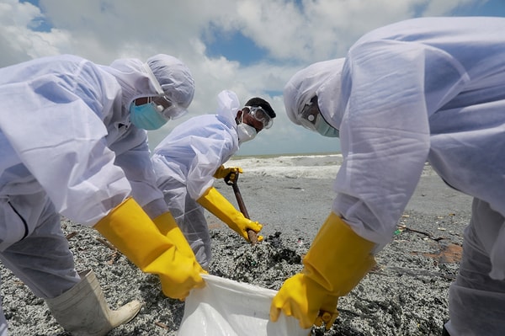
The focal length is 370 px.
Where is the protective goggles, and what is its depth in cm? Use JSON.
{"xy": [167, 107], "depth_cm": 133.8}
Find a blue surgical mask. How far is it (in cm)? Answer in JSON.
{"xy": [146, 116], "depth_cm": 126.8}
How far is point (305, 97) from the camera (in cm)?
104.8
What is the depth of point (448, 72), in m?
0.73
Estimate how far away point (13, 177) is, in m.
0.95
